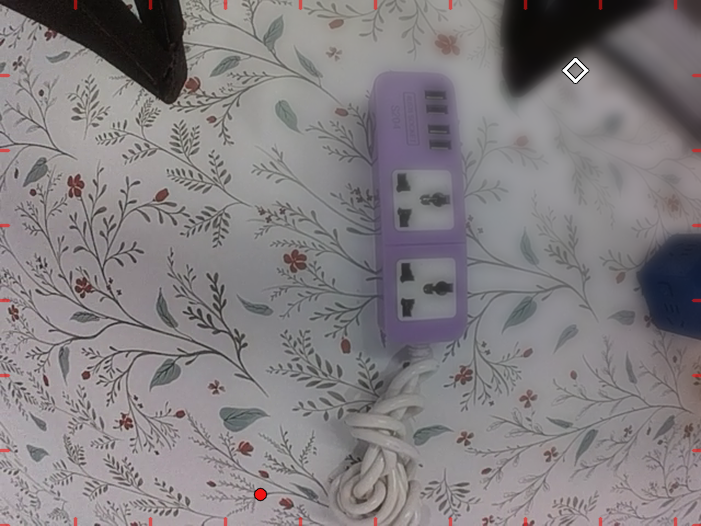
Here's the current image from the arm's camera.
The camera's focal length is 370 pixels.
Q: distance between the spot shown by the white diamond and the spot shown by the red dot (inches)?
16.0 inches.

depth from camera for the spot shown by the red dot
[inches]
9.4 inches.

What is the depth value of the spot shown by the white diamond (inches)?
9.1 inches.

